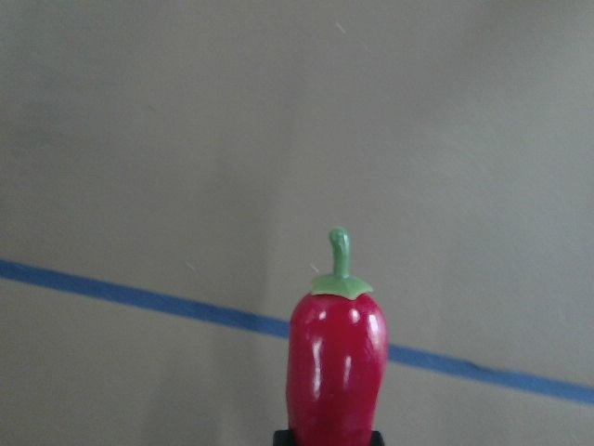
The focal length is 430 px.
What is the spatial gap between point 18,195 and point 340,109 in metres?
0.181

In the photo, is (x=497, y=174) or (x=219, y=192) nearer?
(x=219, y=192)

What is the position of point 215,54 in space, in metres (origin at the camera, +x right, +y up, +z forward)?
(-0.047, 0.098, 0.247)

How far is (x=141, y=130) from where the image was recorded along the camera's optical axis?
0.777 ft

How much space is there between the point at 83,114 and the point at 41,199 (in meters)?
0.051

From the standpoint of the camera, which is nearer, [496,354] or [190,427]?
[190,427]

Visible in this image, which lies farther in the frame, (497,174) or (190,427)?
(497,174)

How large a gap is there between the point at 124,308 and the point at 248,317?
0.211 ft

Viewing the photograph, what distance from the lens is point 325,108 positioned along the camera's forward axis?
0.250 m

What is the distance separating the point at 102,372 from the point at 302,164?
15.1cm

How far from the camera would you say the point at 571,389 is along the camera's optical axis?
245 millimetres

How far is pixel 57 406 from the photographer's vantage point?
8.49 inches

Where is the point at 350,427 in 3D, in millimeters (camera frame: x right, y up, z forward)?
(16, -62, 133)

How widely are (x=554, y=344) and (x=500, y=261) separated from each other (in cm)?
5.6

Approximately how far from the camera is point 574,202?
0.261 meters

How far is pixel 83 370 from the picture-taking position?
21.9cm

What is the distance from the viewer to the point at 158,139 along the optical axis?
0.778ft

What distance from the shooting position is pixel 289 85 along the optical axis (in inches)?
9.81

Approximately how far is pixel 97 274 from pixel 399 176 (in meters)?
0.174

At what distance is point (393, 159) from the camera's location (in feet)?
0.824

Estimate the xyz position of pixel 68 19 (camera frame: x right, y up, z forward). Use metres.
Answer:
(-0.128, 0.114, 0.239)
